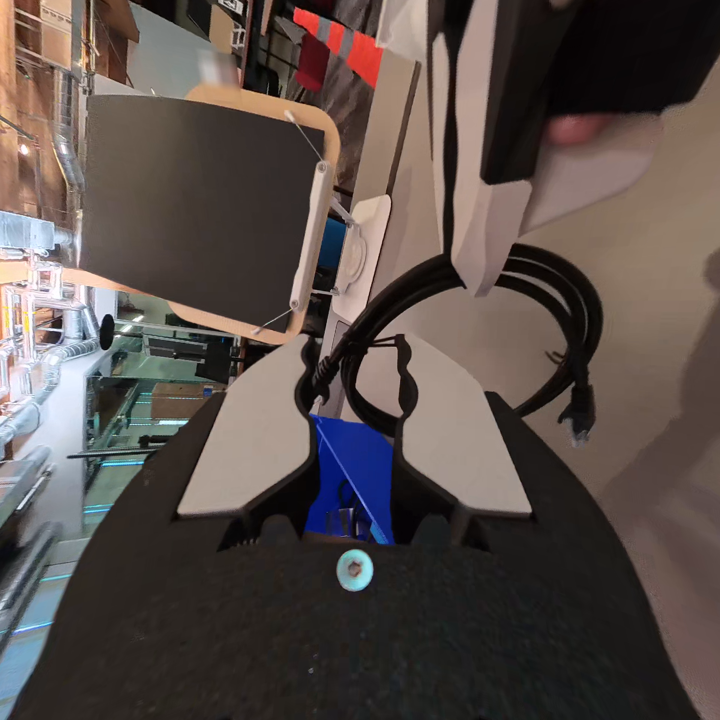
> What distance is the spot at pixel (62, 117) from the camera at?
3.7 metres
> What distance is the spot at pixel (12, 96) from the camera at?
3.4 metres
> What distance is the spot at pixel (83, 337) from the camera at?
4.9 metres
> What distance is the spot at pixel (26, 337) from the camera at?
3.8 metres
